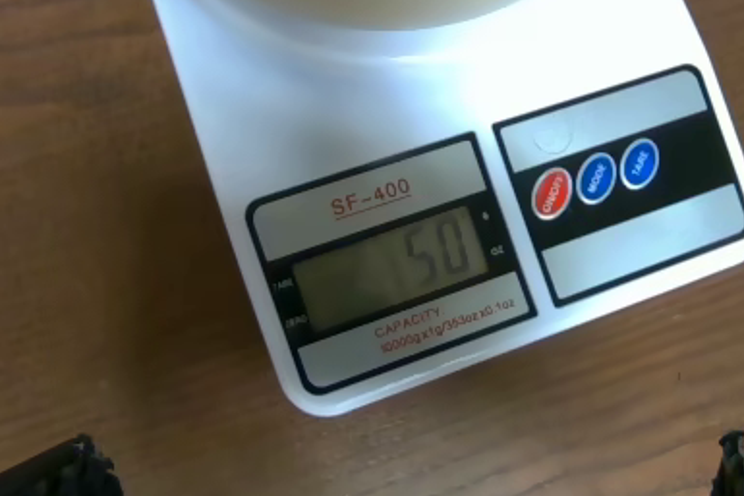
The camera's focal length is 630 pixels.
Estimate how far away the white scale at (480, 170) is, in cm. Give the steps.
Physical span ~ 14.7 cm
Edges: (211, 180), (689, 14)
Apparent span = sqrt((689 - 211)**2 + (180 - 14)**2) = 506 px
Distance from the camera = focal length * physical span / apparent span = 630 * 14.7 / 506 = 18.3 cm
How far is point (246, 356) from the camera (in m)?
0.181
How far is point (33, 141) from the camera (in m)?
0.186
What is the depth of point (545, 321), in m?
0.178
